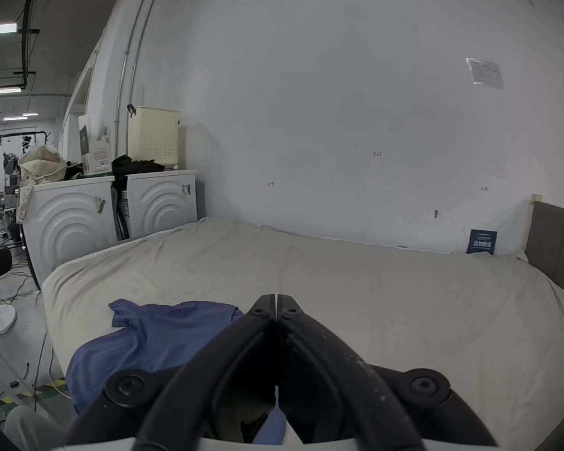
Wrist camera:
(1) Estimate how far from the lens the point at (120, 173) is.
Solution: 98.3 cm.
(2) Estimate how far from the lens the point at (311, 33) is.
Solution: 92.7 cm.
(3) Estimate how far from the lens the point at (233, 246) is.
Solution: 93.2 cm.
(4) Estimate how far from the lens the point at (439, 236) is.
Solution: 91.3 cm.
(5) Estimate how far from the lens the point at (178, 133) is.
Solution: 165.8 cm.
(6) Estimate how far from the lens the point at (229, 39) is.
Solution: 119.0 cm.
